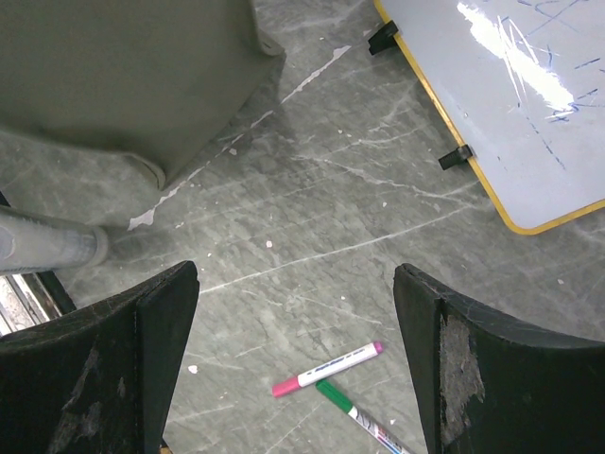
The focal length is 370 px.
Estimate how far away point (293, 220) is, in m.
0.406
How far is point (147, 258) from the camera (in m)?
0.421
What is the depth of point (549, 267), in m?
0.372
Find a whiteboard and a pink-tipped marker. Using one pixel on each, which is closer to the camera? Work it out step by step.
Whiteboard: pixel (513, 68), depth ≈ 33.0 cm
Pink-tipped marker: pixel (371, 350), depth ≈ 37.5 cm
Comparison: 33.0 < 37.5
Answer: whiteboard
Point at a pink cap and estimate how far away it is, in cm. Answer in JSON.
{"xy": [290, 385], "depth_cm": 38.2}
